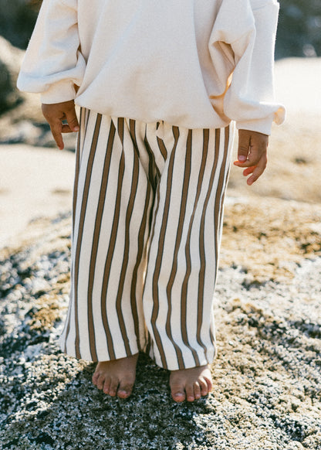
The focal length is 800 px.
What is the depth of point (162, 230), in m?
1.401
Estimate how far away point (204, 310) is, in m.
1.452
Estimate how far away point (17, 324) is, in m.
1.623
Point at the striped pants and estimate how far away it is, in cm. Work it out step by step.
Location: (145, 240)
Opposite edges: (136, 352), (152, 124)
Size in pixels = sqrt((152 - 136)^2 + (352 - 124)^2) = 229 px
Actual size ≈ 40.0 cm
Distance from the camera = focal length * actual size / size in pixels = 800 * 40.0 / 229 = 139.7 cm
